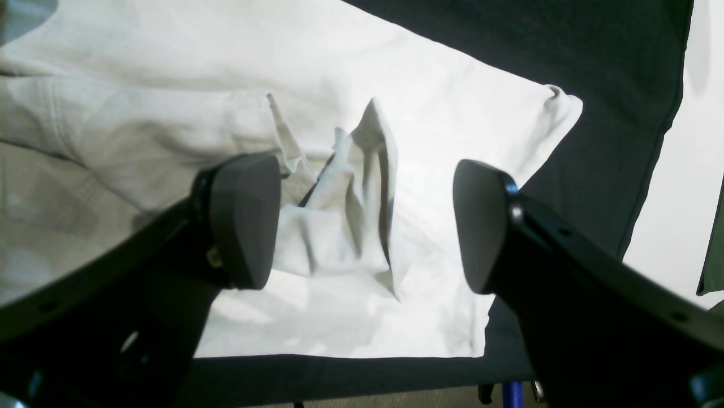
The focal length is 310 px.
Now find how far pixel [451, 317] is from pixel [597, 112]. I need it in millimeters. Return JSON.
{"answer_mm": 219}

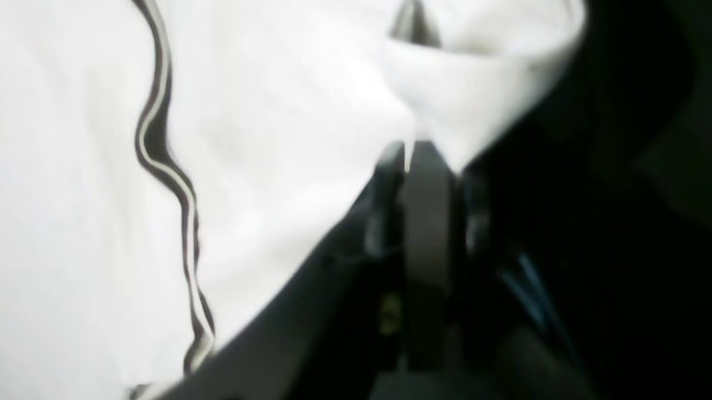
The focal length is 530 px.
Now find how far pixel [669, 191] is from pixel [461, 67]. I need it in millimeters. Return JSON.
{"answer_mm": 50}

